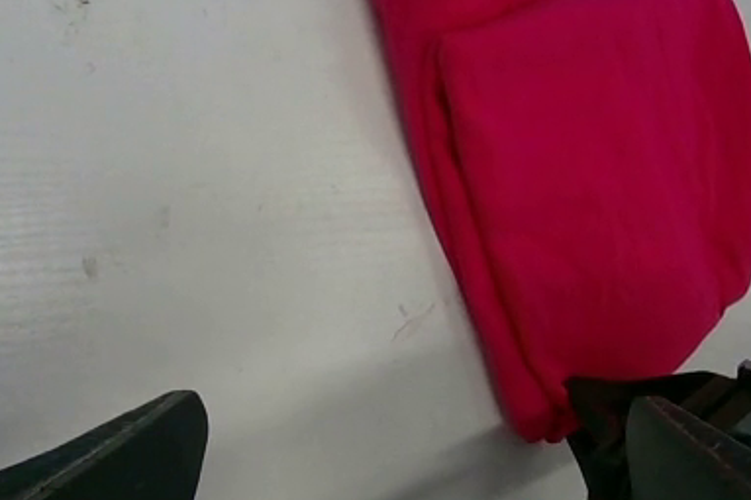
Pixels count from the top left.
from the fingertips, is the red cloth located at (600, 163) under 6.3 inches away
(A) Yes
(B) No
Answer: (B) No
